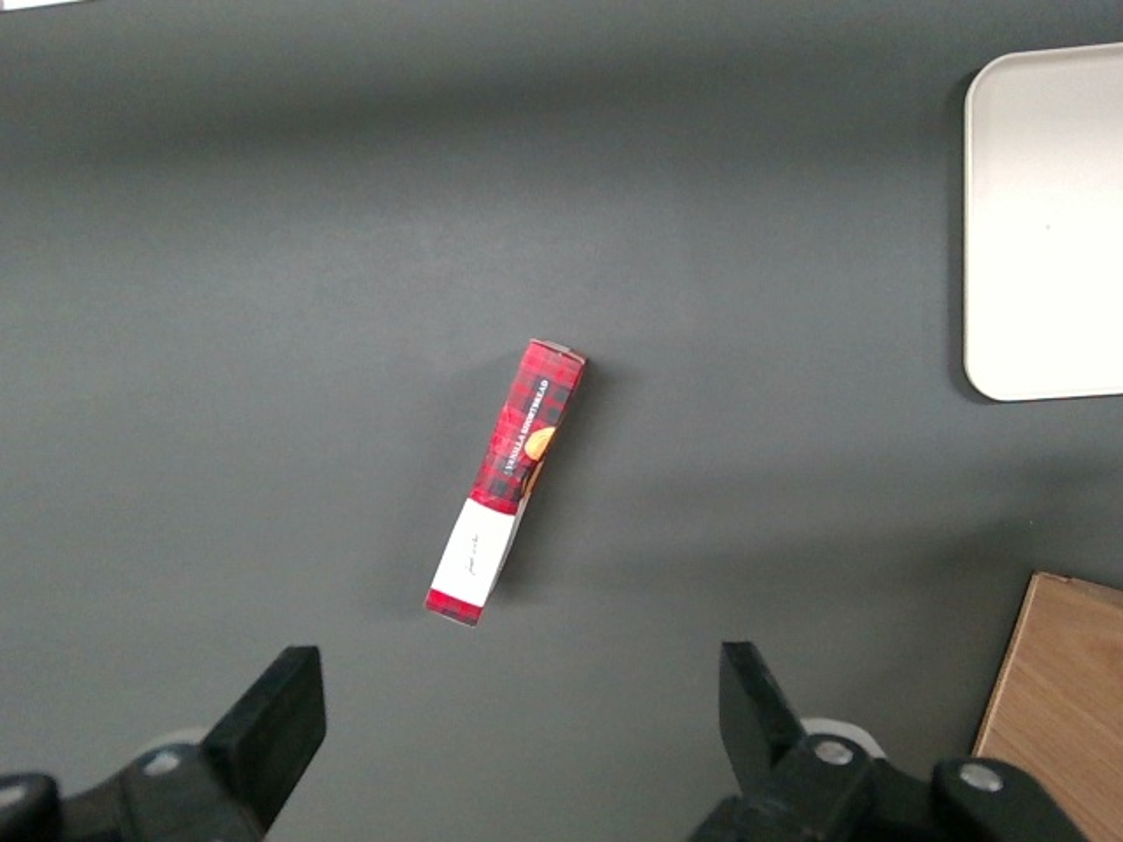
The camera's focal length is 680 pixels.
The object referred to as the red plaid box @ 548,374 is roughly 0.217 metres long.
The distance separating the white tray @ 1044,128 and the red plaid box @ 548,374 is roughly 0.426 metres.
